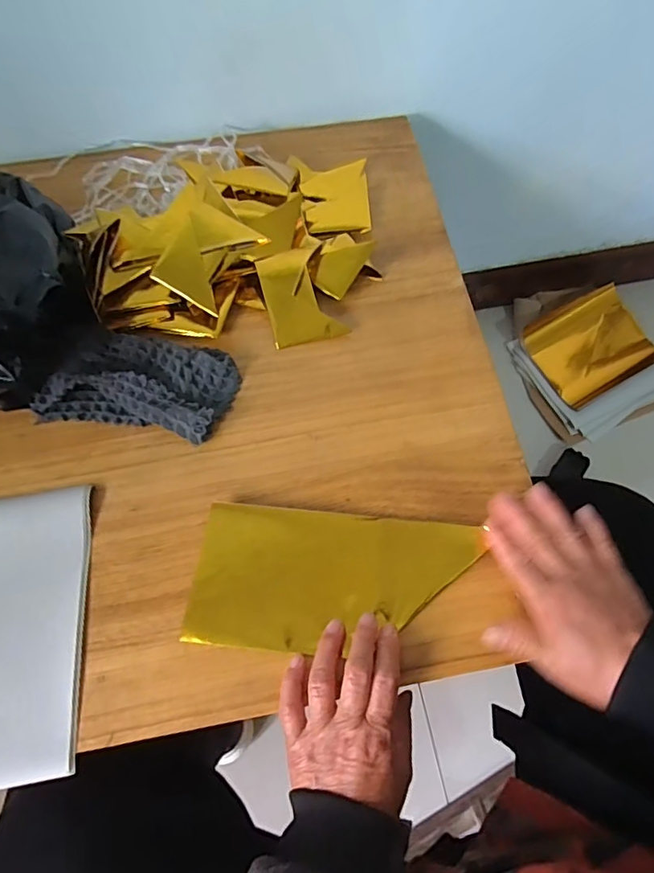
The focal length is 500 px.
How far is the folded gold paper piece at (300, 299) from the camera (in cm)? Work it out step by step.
Opposite edges: (287, 250), (312, 342)
True size ≈ 9.8 cm
Size in the image = √((312 - 287)² + (342 - 250)²) = 95 px
Distance = focal length · true size / size in the image = 500 · 9.8 / 95 = 51.6 cm
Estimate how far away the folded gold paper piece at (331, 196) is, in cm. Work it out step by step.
Opposite edges: (362, 158), (362, 234)
True size ≈ 8.8 cm
Size in the image = 234 - 158 = 76 px
Distance = focal length · true size / size in the image = 500 · 8.8 / 76 = 57.9 cm
